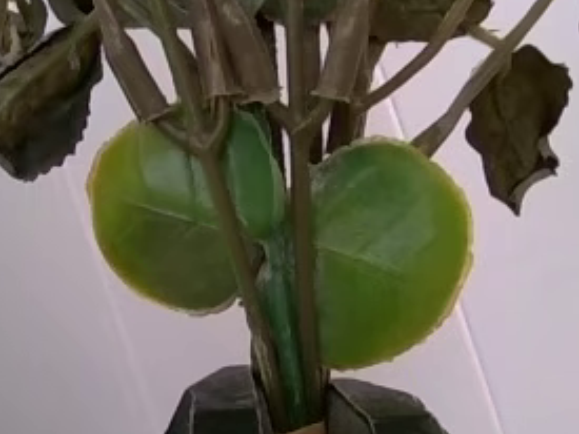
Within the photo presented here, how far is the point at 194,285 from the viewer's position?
98mm

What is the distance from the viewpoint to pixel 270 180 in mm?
96

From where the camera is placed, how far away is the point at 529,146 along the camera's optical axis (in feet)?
0.404

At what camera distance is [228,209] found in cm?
9.4

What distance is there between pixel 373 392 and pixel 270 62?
3.9 centimetres

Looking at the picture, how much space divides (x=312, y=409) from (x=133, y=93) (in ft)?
0.144

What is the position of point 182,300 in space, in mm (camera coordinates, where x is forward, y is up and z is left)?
(98, -10, 13)

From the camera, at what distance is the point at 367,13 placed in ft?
0.321

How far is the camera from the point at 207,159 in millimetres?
95

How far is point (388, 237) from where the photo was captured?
0.321 feet

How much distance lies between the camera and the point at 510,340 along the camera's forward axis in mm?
567

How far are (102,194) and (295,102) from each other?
0.084 ft

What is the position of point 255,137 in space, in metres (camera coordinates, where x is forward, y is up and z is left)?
(0.097, 0.009, 0.004)

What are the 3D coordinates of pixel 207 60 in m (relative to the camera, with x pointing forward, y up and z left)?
(0.097, 0.018, 0.009)

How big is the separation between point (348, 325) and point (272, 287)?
0.010m

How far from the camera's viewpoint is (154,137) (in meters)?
0.099
